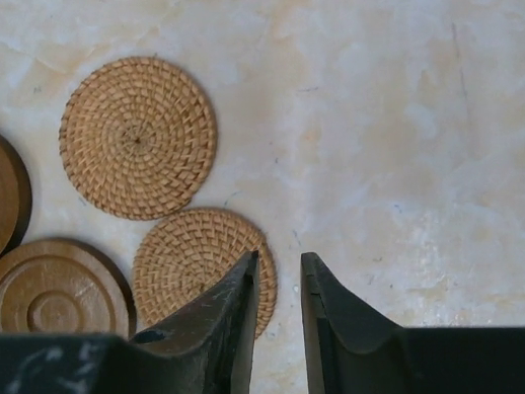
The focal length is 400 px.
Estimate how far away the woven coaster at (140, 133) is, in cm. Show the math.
Physical size ≈ 10.6 cm
Edges: (102, 209), (173, 66)
Size in pixels = sqrt((173 - 102)^2 + (209 - 66)^2) = 160 px
Distance from the camera = focal length * physical size / size in pixels = 400 * 10.6 / 160 = 26.5 cm
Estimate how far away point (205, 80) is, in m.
0.259
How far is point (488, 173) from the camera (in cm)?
24.5
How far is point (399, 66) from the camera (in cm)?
24.7
